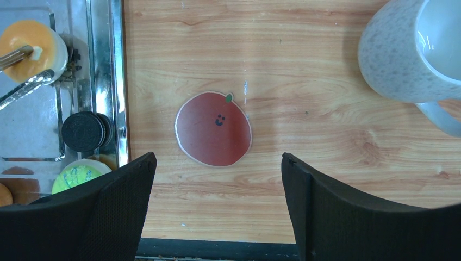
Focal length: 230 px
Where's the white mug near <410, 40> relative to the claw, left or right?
Right.
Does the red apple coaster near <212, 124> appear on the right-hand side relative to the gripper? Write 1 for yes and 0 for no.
0
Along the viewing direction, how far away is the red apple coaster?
Approx. 0.26 meters.
